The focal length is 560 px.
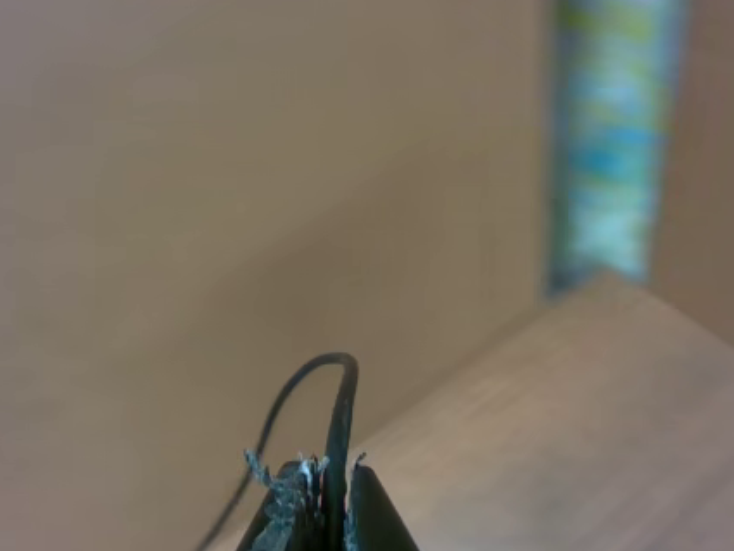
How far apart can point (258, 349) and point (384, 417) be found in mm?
148

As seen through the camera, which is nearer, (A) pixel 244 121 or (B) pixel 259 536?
(B) pixel 259 536

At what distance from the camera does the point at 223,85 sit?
0.24 metres

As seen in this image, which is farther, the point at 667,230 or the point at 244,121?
the point at 667,230

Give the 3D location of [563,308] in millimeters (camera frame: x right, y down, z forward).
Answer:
(162, 27, 470)

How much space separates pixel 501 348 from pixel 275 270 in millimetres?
229

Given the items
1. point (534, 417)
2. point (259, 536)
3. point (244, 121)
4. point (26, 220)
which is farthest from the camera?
point (534, 417)

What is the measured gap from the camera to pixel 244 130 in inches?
9.99

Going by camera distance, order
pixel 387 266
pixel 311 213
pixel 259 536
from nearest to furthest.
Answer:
pixel 259 536, pixel 311 213, pixel 387 266

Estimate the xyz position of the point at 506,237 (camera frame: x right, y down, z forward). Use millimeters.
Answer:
(100, -27, 406)

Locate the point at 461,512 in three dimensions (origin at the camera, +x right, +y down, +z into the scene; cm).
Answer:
(6.4, 16.0, 37.9)

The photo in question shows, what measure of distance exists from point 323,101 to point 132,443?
215 millimetres

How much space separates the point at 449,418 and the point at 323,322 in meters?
0.14

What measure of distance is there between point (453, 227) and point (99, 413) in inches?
9.34

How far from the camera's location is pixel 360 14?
25.7cm

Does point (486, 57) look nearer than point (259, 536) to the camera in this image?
No

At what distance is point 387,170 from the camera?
31.3cm

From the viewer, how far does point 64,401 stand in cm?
27.3

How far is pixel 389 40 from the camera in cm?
27.2

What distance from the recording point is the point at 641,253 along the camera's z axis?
0.45 meters

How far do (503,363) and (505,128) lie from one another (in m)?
0.19

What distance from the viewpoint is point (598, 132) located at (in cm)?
41.2

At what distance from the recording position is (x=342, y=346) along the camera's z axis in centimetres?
36.9
